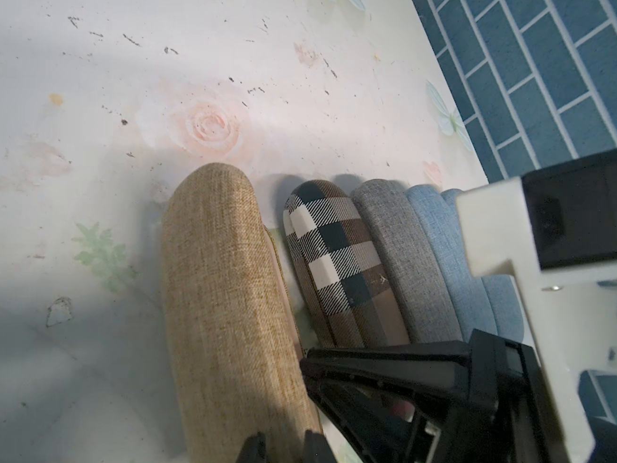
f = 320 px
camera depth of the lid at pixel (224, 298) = 0.103 m
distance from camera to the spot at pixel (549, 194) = 0.108 m
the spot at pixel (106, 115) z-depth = 0.176 m
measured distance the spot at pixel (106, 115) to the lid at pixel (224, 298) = 0.140 m
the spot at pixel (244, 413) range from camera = 0.089 m
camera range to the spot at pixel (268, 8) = 0.308 m
